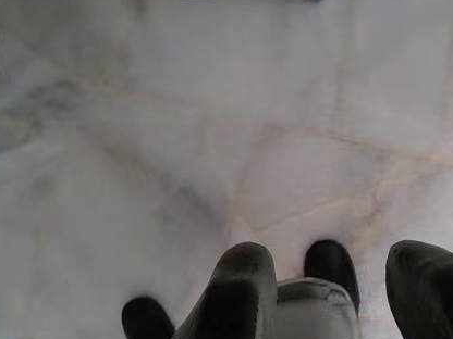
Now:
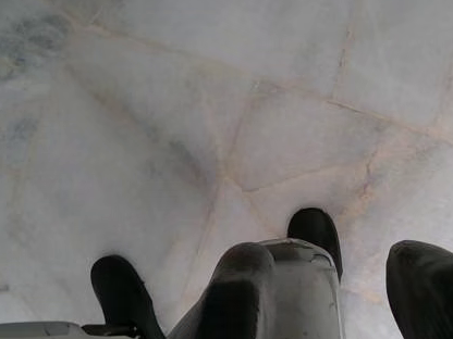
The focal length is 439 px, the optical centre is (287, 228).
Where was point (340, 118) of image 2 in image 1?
[342, 152]
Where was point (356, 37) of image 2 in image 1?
[351, 74]
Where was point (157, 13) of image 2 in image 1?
[161, 69]
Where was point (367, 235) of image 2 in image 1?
[380, 261]
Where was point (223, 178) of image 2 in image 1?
[235, 218]
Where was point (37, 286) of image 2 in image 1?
[61, 338]
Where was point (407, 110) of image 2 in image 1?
[406, 138]
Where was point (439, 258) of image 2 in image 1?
on the gripper
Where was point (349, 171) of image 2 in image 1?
[355, 201]
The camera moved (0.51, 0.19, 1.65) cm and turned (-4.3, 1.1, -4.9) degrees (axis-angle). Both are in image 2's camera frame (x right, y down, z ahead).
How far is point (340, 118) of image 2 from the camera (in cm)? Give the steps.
Match in image 1: (342, 152)
Lens distortion: small
Corrected for the turn = (342, 152) rotated by (4.3, -1.1, 4.9) degrees = (342, 123)
Shift in y = 123 − 118 = 5 px, too small to triangulate
Depth by eye ≈ 61.2 cm
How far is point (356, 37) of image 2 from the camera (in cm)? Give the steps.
Match in image 1: (351, 74)
Lens distortion: small
Corrected for the turn = (351, 74) rotated by (4.3, -1.1, 4.9) degrees = (359, 42)
Shift in y = 42 − 37 = 5 px, too small to triangulate
Depth by eye ≈ 60.4 cm
